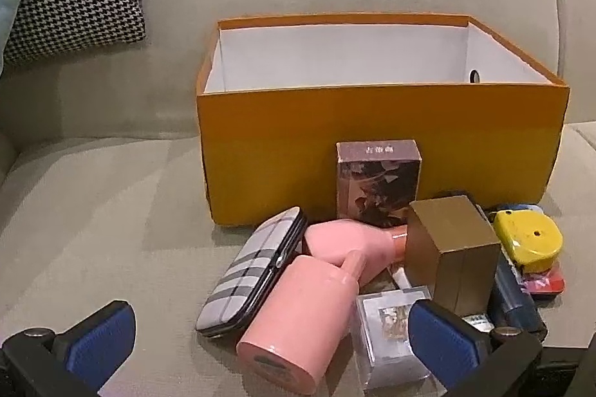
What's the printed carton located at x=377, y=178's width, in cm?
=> 5.6 cm wide.
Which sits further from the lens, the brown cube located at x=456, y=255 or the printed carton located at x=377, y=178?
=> It's the printed carton.
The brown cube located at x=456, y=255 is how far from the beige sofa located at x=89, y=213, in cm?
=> The distance is about 32.1 cm.
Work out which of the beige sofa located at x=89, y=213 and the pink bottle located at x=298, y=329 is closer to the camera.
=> I'd say the pink bottle.
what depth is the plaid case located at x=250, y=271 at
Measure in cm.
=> Estimated at 29.4 cm.
